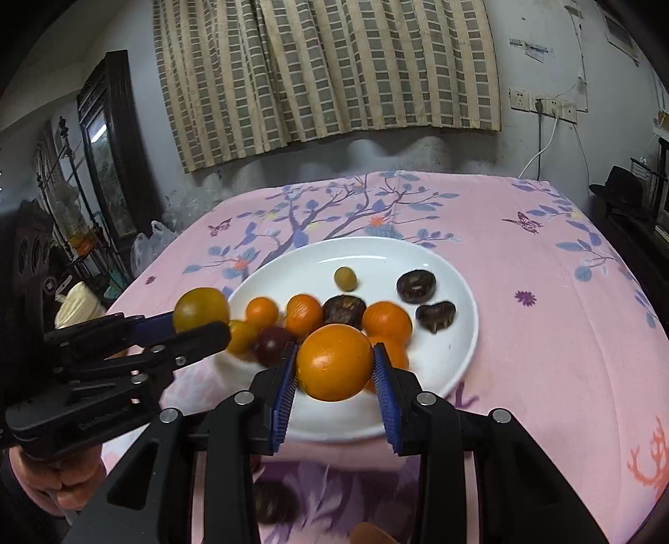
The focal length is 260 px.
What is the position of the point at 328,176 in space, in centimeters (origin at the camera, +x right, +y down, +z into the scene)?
(-3.1, -46.2, 103.5)

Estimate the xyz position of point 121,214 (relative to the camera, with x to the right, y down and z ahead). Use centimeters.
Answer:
(-139.5, -45.7, 119.5)

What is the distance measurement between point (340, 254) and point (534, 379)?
266 millimetres

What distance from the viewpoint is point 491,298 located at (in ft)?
0.797

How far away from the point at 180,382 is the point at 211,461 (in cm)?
24.1

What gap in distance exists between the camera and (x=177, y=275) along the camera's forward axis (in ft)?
1.342

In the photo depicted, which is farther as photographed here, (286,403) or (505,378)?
(505,378)

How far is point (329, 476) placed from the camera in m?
0.148

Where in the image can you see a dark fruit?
[274,504]

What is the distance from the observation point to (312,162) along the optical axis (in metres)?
1.007

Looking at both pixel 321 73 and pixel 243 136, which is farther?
pixel 243 136

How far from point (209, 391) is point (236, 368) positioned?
44 millimetres

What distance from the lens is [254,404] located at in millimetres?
74

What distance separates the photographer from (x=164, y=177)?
1213mm

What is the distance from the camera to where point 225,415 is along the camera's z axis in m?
0.067

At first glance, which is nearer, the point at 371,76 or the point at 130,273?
the point at 371,76

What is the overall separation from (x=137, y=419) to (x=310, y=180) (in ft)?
3.690

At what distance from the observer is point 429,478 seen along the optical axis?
45 mm
